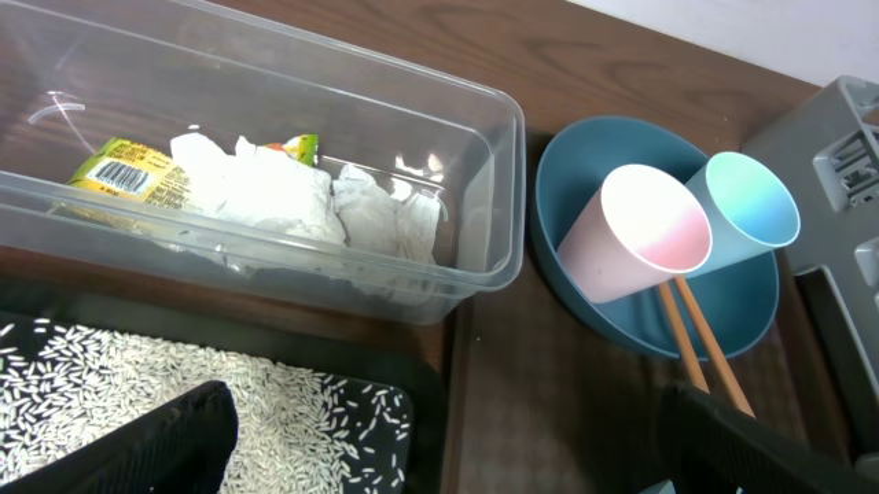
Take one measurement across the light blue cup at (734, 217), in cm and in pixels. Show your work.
Actual size ≈ 7.4 cm
Opposite edges: (713, 157), (748, 258)
Size in the image = sqrt((748 - 713)^2 + (258 - 157)^2) = 107 px
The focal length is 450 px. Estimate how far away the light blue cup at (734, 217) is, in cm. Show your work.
Distance from the camera = focal length * actual size / size in the image = 450 * 7.4 / 107 = 31.1 cm
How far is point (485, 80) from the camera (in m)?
0.42
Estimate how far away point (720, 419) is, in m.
0.07
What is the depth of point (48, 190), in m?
0.17
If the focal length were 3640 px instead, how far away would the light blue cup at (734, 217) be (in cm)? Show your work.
Distance from the camera = focal length * actual size / size in the image = 3640 * 7.4 / 107 = 251.7 cm
